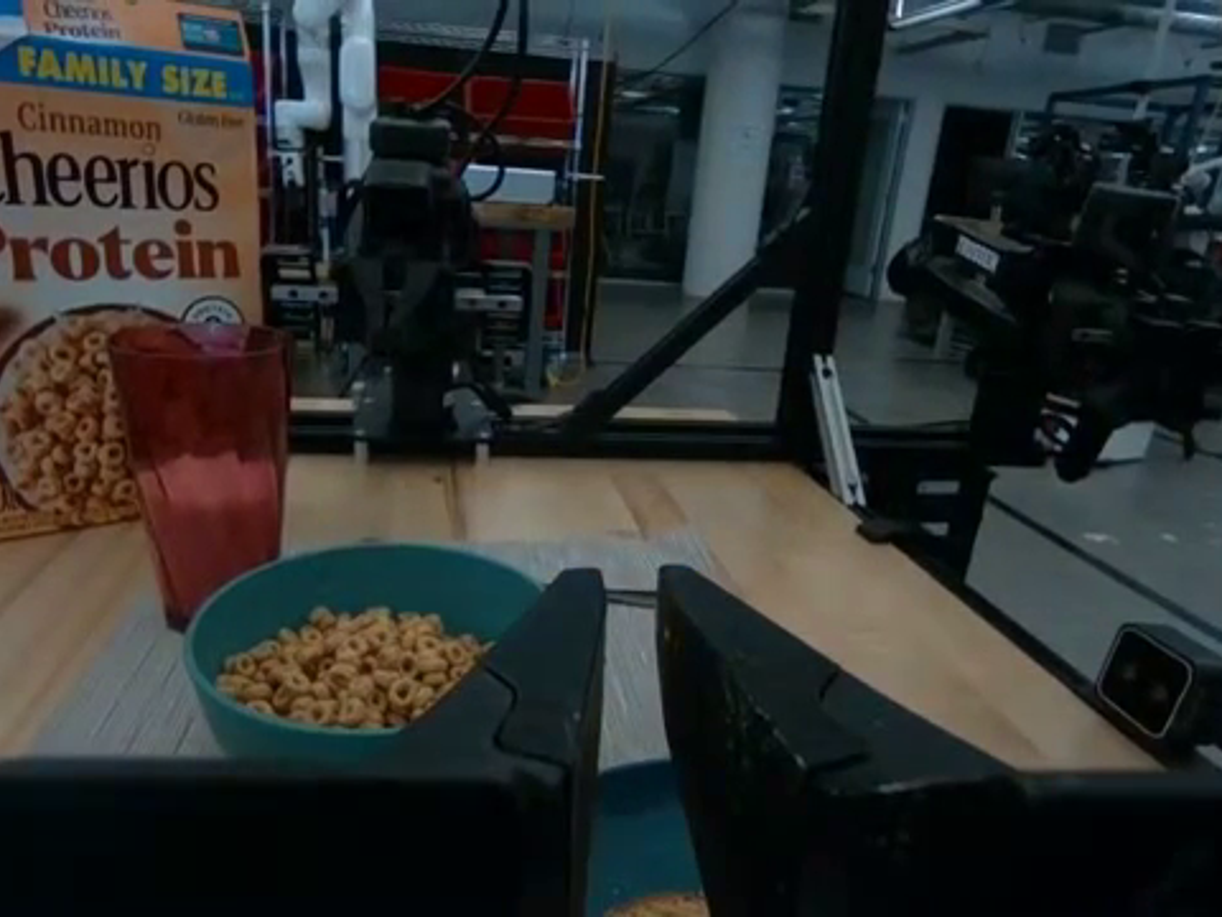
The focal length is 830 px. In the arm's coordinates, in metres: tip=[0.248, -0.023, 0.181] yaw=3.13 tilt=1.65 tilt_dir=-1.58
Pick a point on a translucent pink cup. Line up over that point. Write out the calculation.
Translucent pink cup: pixel (202, 383)
Going straight down, the gripper lands: below the image
Offset right in the image ~ -0.182 m
Offset up in the image ~ 0.289 m
Image right, in the arm's axes = (cos(yaw), sin(yaw)) = (cos(3.13), sin(3.13)) = (-1.000, 0.012)
Image up, in the arm's axes = (-sin(yaw), cos(yaw)) = (-0.012, -1.000)
Move = offset right * image right + offset up * image up = -0.182 * (-1.000, 0.012) + 0.289 * (-0.012, -1.000) = (0.179, -0.291) m
Target = tip + move = (0.248, -0.023) + (0.179, -0.291) = (0.427, -0.314) m
Length of the move = sqrt(0.179**2 + (-0.291)**2) = 0.342 m
Lined up before the move (within 0.02 m)? 0.342 >= 0.02, so no
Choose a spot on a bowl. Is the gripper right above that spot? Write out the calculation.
Bowl: pixel (451, 584)
Going straight down, the gripper lands: below the image
Offset right in the image ~ -0.058 m
Offset up in the image ~ 0.278 m
Image right, in the arm's axes = (cos(yaw), sin(yaw)) = (cos(3.13), sin(3.13)) = (-1.000, 0.012)
Image up, in the arm's axes = (-sin(yaw), cos(yaw)) = (-0.012, -1.000)
Move = offset right * image right + offset up * image up = -0.058 * (-1.000, 0.012) + 0.278 * (-0.012, -1.000) = (0.055, -0.279) m
Target = tip + move = (0.248, -0.023) + (0.055, -0.279) = (0.303, -0.302) m
Length of the move = sqrt(0.055**2 + (-0.279)**2) = 0.284 m
Lined up (within 0.02 m)? 0.284 >= 0.02, so no
